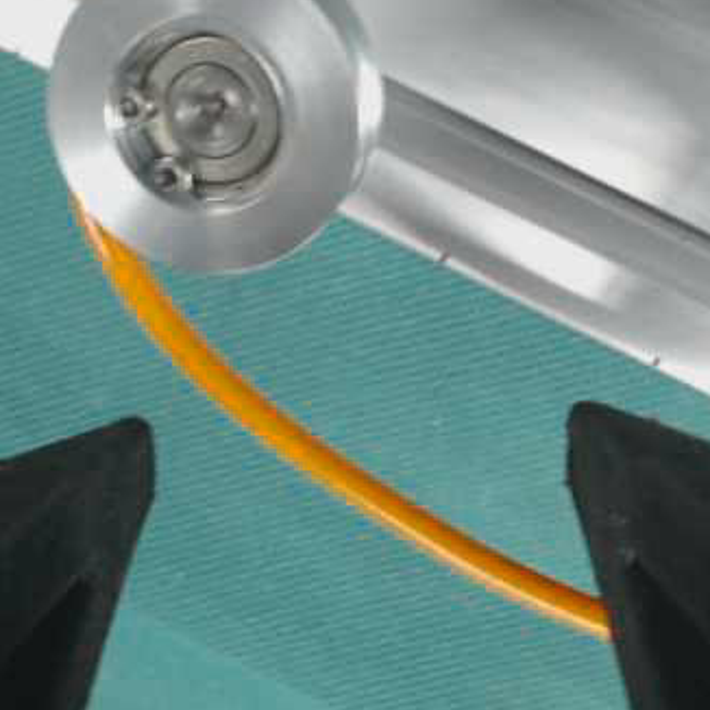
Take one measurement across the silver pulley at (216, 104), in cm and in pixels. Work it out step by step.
Actual span ≈ 3.2 cm
Opposite edges: (81, 6), (343, 197)
Span in pixels = √((343 - 81)² + (197 - 6)²) = 324 px
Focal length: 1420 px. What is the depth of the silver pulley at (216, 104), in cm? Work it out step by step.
Depth = focal length · actual span / span in pixels = 1420 · 3.2 / 324 = 14.0 cm
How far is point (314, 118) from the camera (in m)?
0.139
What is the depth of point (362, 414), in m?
0.220
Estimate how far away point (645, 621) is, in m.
0.133
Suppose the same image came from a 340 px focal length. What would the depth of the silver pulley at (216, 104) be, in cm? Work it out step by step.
Depth = focal length · actual span / span in pixels = 340 · 3.2 / 324 = 3.4 cm
